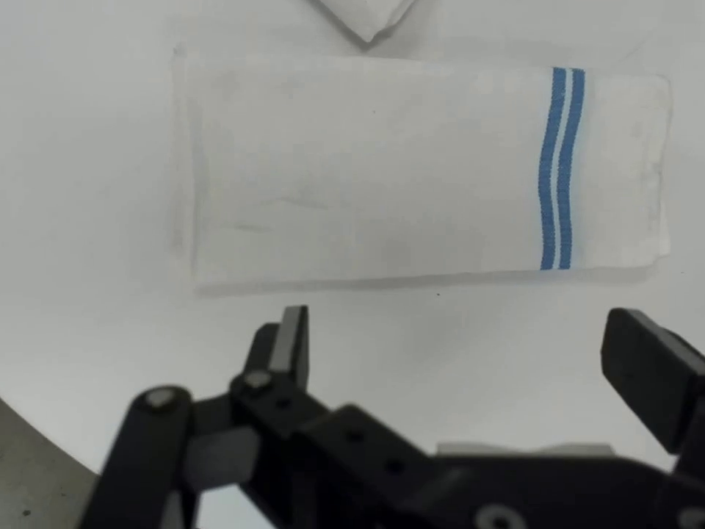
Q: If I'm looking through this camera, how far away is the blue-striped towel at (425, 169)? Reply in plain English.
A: From the lens, the blue-striped towel at (425, 169) is about 35.2 cm away.
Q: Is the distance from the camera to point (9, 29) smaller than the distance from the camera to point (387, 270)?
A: yep
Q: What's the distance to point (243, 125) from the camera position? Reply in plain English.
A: Along the camera's viewing axis, point (243, 125) is 32.3 cm out.
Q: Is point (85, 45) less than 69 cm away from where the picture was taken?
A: yep
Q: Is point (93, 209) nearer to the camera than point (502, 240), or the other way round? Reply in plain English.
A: Of point (502, 240) and point (93, 209), the one in front from the camera's view is point (93, 209).
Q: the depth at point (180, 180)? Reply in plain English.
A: In camera coordinates, point (180, 180) has a depth of 32.0 cm.
